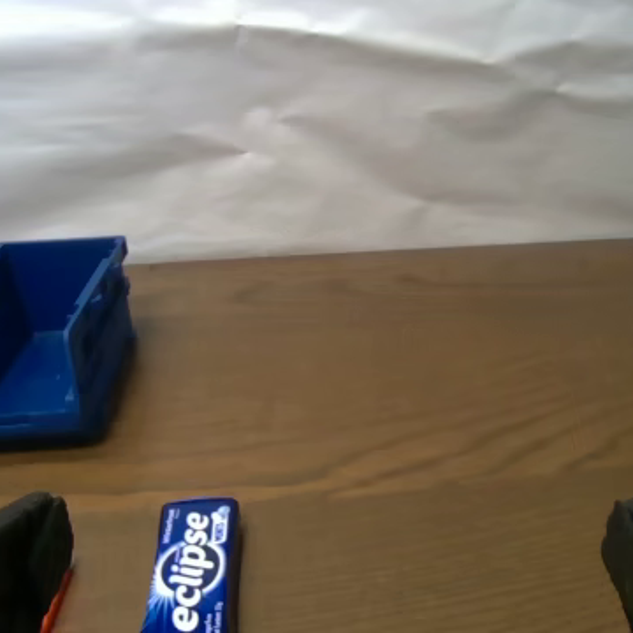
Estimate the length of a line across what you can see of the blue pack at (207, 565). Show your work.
Real size ≈ 3.7 cm
Endpoints: (156, 564), (238, 567)
Size in the image = √((238 - 156)² + (567 - 564)²) = 82 px
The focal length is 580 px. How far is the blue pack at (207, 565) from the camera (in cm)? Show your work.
Depth = focal length × real size / size in the image = 580 × 3.7 / 82 = 26.2 cm
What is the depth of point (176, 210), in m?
0.580
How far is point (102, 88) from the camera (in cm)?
51.2
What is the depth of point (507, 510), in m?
0.319
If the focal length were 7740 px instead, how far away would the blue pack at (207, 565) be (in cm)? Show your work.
Depth = focal length × real size / size in the image = 7740 × 3.7 / 82 = 349.2 cm
